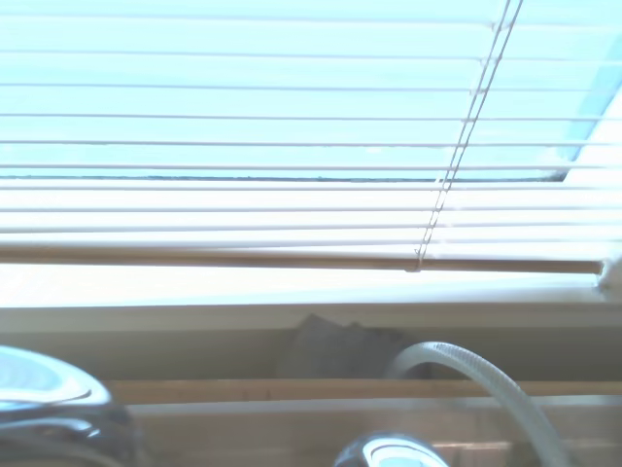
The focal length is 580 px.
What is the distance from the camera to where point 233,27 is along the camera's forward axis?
32.0cm

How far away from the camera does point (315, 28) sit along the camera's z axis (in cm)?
32.1
